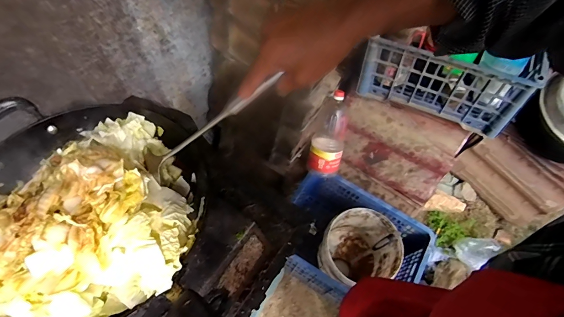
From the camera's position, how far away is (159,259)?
390mm

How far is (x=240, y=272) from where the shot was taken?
0.580 metres

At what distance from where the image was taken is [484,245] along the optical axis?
4.361 ft

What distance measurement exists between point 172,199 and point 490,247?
4.358ft

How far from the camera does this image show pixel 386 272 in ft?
3.893

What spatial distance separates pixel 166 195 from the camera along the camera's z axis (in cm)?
46.7

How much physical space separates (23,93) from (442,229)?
149.8cm

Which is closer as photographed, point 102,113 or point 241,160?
point 102,113

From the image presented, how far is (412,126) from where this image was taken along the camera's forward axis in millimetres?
1079

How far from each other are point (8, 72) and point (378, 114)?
986 millimetres

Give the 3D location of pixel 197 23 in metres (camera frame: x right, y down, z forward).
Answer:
(-0.270, -0.433, 1.057)

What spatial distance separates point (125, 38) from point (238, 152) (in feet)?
2.221

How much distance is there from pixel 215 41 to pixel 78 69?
0.469m

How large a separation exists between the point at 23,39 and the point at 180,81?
49.8 cm

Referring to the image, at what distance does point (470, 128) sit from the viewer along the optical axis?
0.967m

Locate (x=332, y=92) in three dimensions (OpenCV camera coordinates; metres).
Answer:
(0.171, -0.224, 1.124)

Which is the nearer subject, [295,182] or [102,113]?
[102,113]

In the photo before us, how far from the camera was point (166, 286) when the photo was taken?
15.25 inches

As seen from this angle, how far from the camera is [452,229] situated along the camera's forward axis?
4.654 ft

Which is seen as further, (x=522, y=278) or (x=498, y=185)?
(x=498, y=185)

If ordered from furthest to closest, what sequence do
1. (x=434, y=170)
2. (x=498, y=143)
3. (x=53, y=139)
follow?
(x=498, y=143), (x=434, y=170), (x=53, y=139)

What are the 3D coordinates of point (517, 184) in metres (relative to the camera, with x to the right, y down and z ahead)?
(0.967, 0.108, 1.353)

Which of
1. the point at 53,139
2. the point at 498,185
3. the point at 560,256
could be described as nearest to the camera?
the point at 560,256
